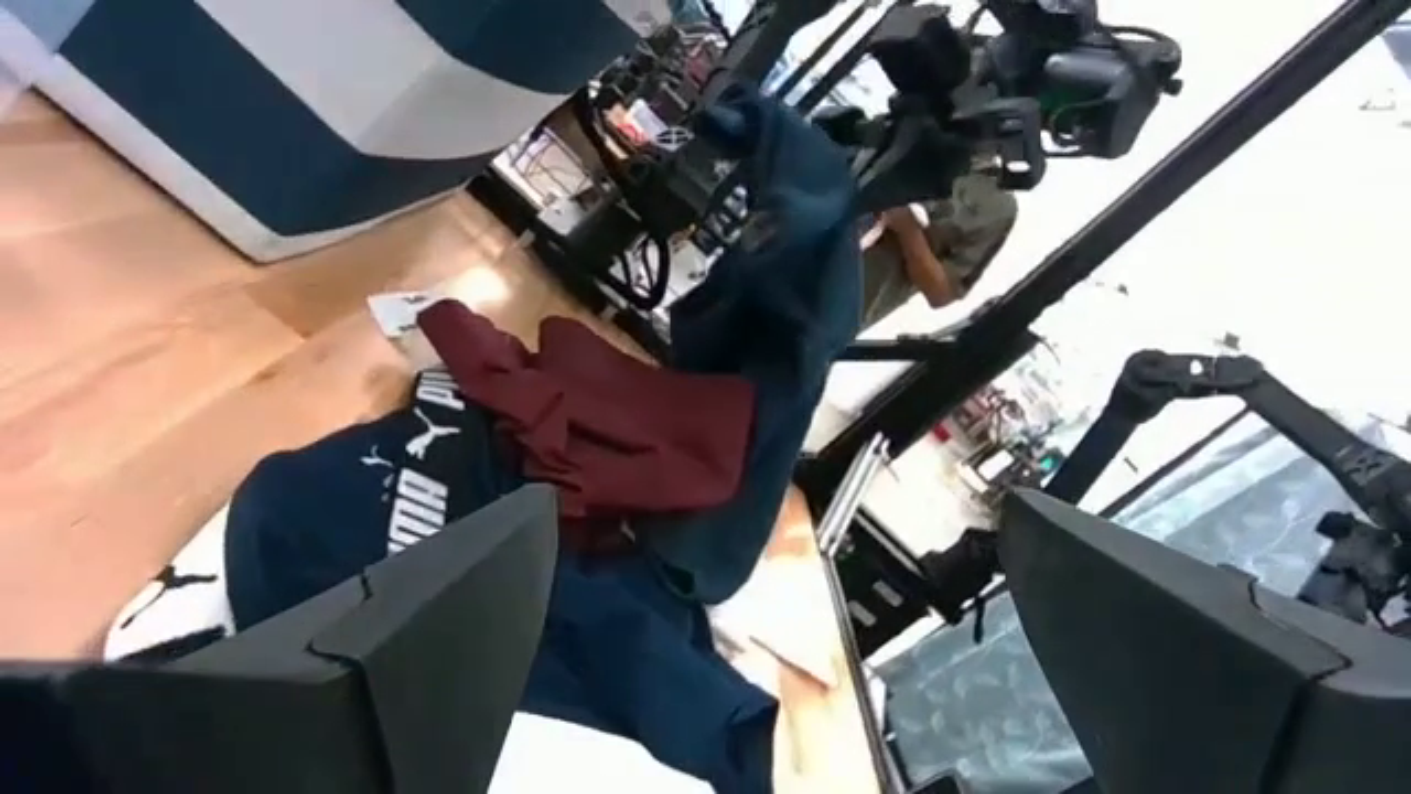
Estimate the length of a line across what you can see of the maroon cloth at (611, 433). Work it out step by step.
Real span: about 17.9 cm
Opposite edges: (455, 379), (739, 477)
Apparent span = sqrt((739 - 455)^2 + (477 - 379)^2) = 300 px
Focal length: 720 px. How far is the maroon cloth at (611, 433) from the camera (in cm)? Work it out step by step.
Depth = focal length * real span / apparent span = 720 * 17.9 / 300 = 43.0 cm
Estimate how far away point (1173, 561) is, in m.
0.08
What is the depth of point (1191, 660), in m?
0.07
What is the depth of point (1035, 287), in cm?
81.1
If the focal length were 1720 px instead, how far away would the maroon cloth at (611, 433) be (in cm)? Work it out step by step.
Depth = focal length * real span / apparent span = 1720 * 17.9 / 300 = 102.6 cm
